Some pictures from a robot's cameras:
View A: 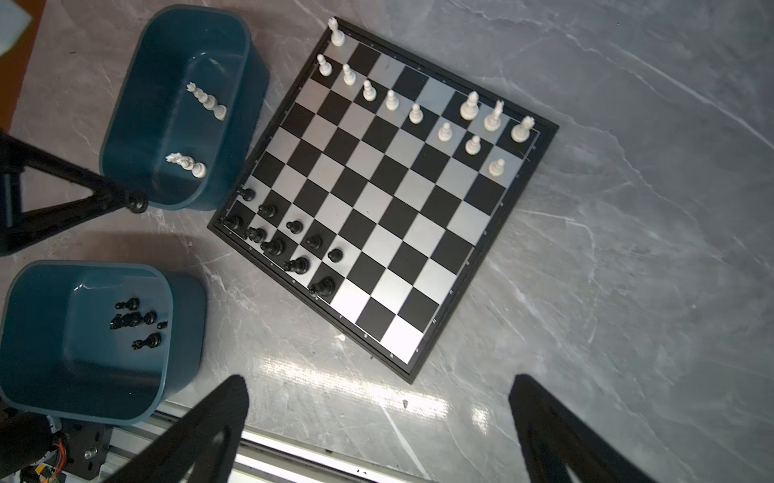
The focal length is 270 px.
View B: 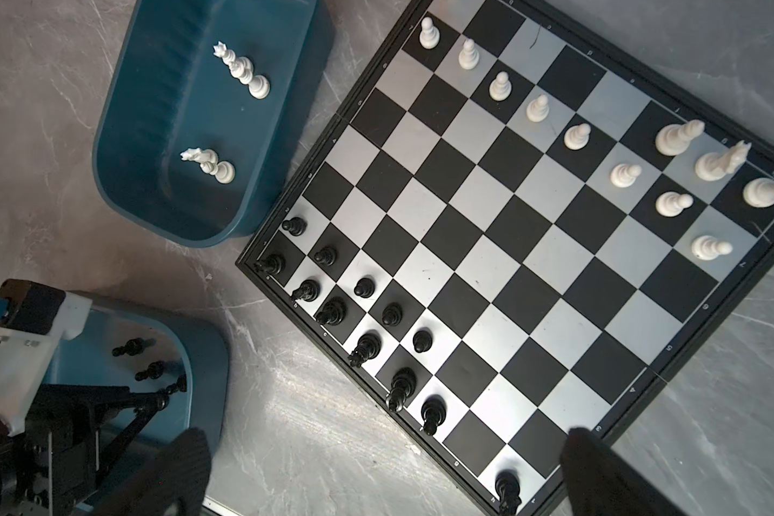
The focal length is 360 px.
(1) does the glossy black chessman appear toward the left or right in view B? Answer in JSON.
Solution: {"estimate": "right"}
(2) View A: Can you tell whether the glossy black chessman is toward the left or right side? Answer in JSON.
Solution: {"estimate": "left"}
